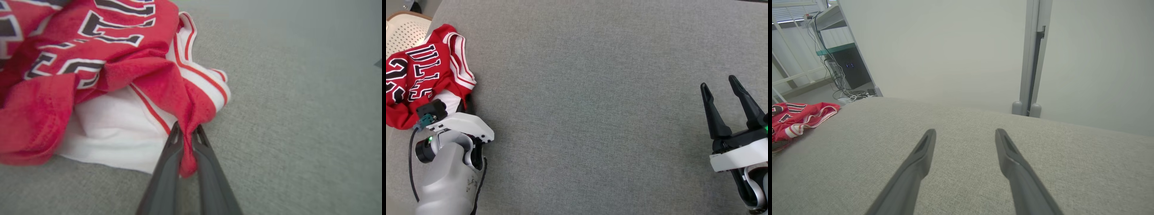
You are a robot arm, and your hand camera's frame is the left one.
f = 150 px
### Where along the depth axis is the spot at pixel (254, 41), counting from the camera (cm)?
~18.7 cm.

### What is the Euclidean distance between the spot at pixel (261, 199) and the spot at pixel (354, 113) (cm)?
~13.2 cm.

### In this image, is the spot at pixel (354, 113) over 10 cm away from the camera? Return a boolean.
True

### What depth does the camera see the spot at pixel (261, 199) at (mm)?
~87 mm.

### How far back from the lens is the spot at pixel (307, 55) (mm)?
~180 mm.

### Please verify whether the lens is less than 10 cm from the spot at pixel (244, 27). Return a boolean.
False

